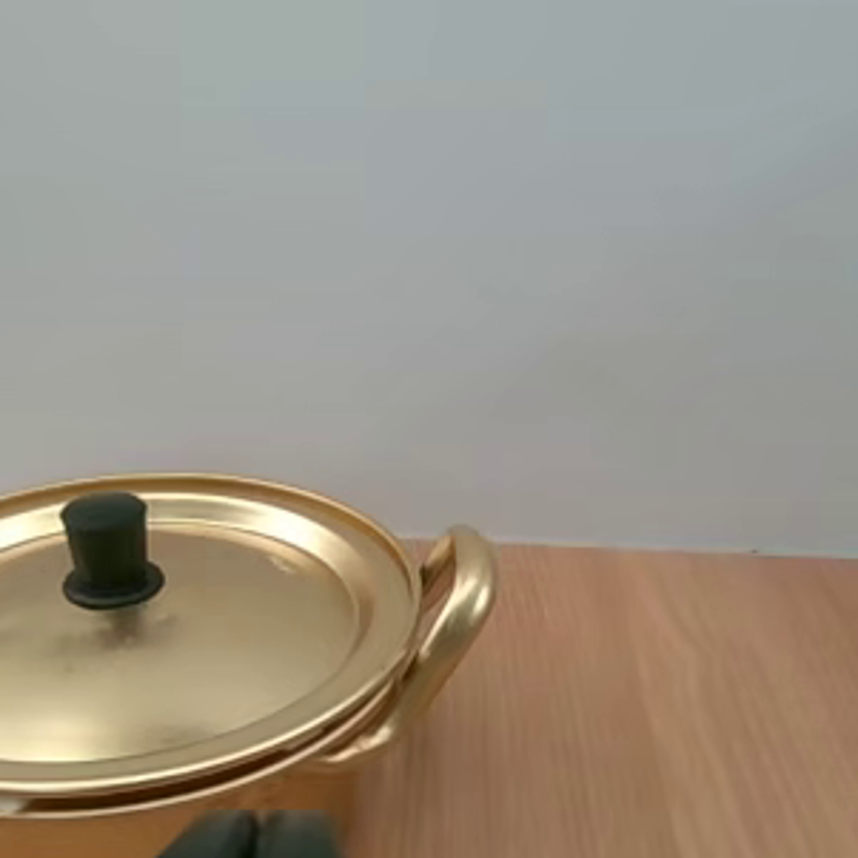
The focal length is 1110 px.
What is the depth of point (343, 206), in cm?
43.3
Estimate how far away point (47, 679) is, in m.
0.270
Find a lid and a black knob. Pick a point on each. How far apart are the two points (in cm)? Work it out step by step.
Lid: pixel (166, 637), depth ≈ 28.5 cm
Black knob: pixel (115, 574), depth ≈ 29.5 cm
Gap in the image plane ≈ 2.2 cm
Depth gap = 29.5 - 28.5 = 1.0 cm
Straight-line distance = √(gap in the image plane² + depth gap²) = √(2.2² + 1.0²) = 2.4 cm
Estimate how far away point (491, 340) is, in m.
0.457
